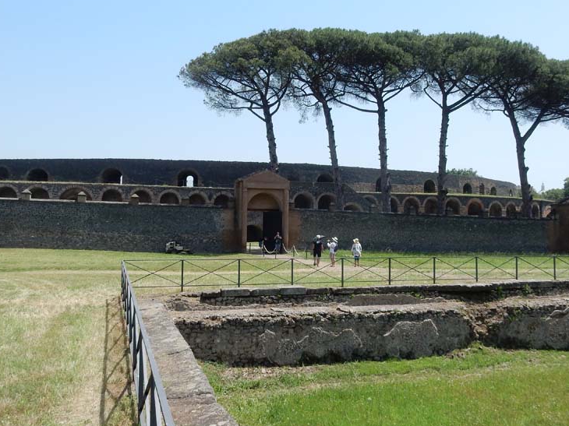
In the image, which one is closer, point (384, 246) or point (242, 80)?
point (384, 246)

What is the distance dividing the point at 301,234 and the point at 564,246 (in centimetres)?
1393

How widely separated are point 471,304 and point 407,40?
21.1 meters

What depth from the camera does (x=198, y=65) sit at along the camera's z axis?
3211 cm

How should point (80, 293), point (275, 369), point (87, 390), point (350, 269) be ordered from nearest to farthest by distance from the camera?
1. point (87, 390)
2. point (275, 369)
3. point (80, 293)
4. point (350, 269)

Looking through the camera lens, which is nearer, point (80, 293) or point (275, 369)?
point (275, 369)

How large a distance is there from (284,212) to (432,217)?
25.3ft

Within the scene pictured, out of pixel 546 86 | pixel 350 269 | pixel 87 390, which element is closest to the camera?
pixel 87 390

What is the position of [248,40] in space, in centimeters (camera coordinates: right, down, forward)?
(-205, -989, 3101)

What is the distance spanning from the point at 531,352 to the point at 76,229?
58.4 ft

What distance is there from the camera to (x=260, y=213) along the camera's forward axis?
88.9 ft

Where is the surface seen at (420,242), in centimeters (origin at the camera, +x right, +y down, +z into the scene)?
(652, 141, 2575)

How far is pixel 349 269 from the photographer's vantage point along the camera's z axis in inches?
662

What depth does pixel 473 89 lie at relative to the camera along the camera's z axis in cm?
2874

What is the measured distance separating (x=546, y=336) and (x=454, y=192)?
34684 mm

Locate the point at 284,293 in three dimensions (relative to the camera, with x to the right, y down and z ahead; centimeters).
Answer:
(0, 166, 1125)

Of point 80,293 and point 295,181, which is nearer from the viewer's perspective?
point 80,293

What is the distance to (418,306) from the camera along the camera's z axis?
10.7 meters

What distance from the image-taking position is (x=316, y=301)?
11444 mm

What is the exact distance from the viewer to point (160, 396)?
9.36 feet

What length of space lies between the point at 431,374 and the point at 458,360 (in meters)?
1.19

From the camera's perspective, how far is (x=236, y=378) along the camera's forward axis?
8826mm

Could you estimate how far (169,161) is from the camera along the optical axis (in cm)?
3818
